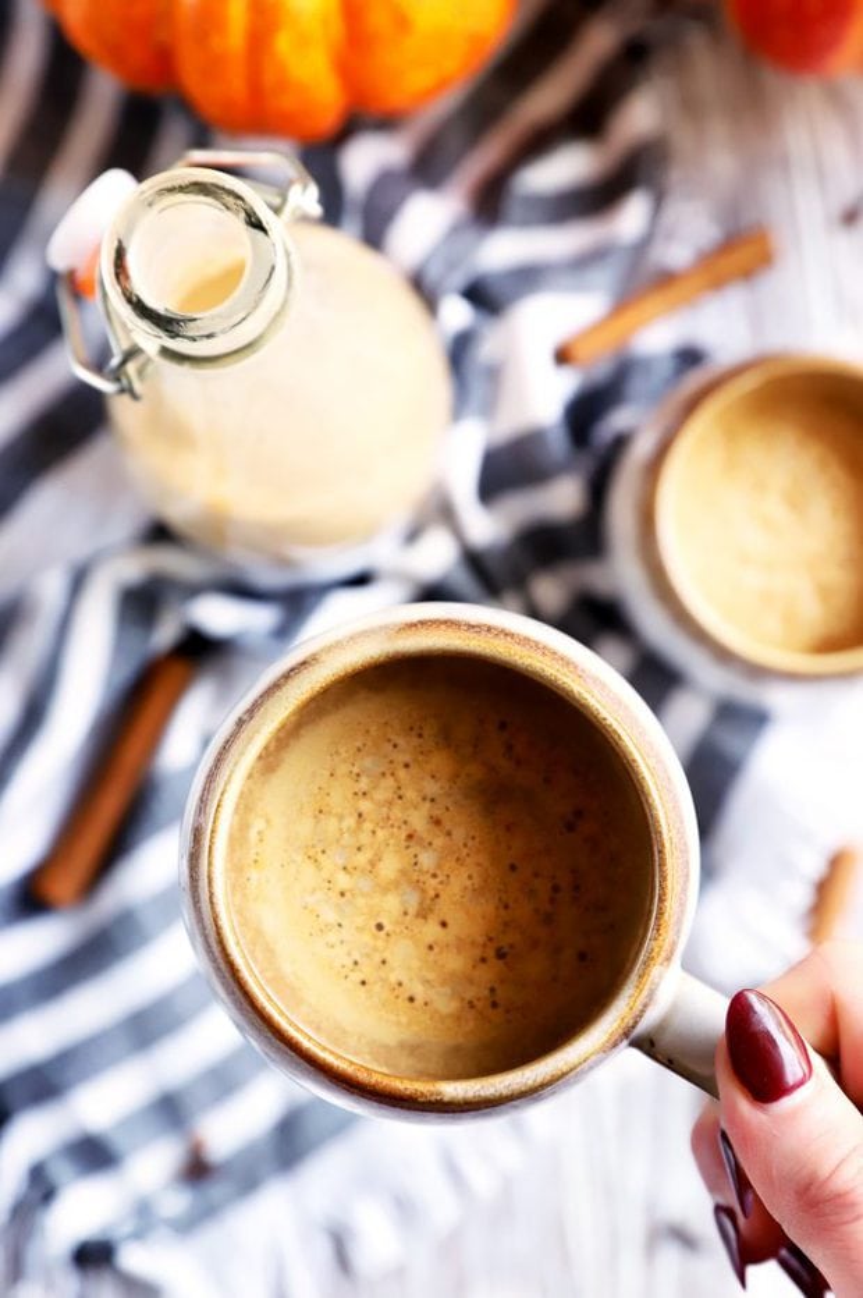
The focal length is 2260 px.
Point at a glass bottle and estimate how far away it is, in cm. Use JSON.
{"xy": [260, 368], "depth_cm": 48.8}
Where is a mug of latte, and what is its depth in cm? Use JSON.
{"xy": [448, 868], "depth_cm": 45.4}
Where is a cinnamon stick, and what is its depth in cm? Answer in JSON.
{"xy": [113, 786], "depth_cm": 56.8}
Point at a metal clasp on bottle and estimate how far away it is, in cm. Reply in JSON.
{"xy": [274, 197], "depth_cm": 47.0}
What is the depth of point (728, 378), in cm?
55.5
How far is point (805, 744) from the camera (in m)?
0.595
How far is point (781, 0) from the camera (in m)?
0.560
